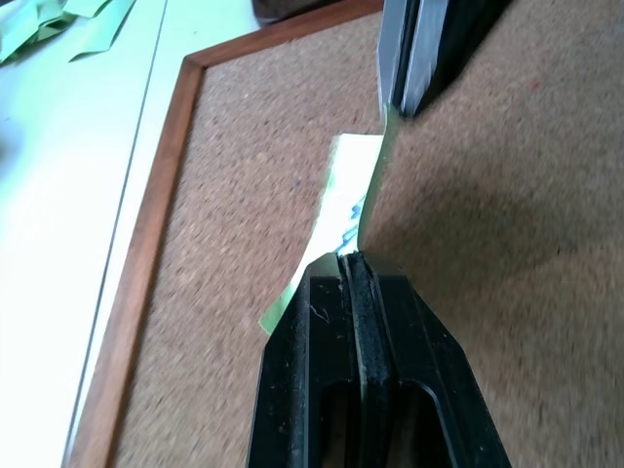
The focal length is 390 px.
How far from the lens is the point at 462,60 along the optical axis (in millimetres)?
94

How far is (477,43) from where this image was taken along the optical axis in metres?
0.09

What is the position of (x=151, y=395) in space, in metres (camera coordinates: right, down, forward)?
(-0.061, 0.061, 0.145)

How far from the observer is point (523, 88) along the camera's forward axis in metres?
0.15

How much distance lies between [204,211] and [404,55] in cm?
11.7

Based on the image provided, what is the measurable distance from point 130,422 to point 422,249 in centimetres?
12.6

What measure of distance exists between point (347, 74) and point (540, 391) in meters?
0.16

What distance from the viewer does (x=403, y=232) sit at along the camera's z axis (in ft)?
0.47

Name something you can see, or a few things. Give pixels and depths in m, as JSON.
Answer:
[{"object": "note", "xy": [351, 195], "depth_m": 0.156}]

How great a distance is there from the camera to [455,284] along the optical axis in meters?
0.13

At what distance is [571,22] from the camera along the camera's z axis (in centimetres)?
16.3

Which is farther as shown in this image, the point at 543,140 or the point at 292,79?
the point at 292,79

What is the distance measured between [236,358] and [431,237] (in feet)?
0.27

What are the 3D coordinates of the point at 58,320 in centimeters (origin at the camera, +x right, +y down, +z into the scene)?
(-12.9, 4.3, 19.2)

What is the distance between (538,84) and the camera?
0.15m

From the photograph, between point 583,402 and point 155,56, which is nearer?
point 583,402

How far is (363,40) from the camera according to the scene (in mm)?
206

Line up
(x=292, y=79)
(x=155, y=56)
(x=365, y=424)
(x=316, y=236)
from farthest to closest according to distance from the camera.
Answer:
1. (x=155, y=56)
2. (x=292, y=79)
3. (x=316, y=236)
4. (x=365, y=424)
